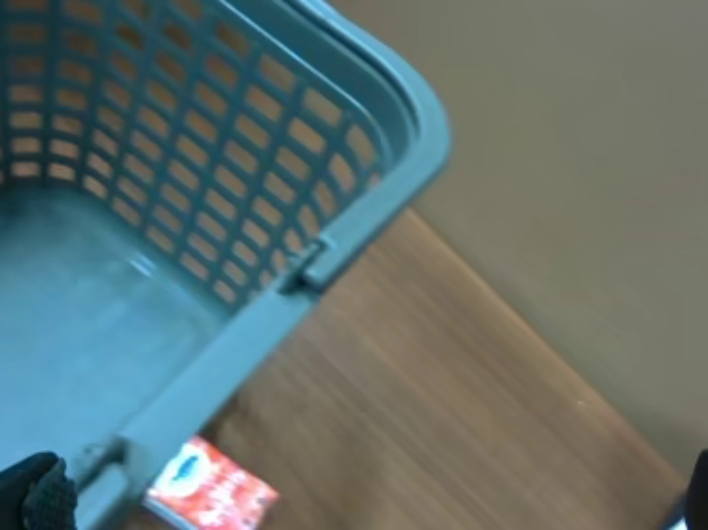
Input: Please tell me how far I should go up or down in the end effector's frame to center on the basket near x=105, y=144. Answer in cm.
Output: 4.6 centimeters down
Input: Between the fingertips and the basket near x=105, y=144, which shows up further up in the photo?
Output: the basket near x=105, y=144
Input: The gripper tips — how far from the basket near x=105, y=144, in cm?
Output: 44.0 centimeters
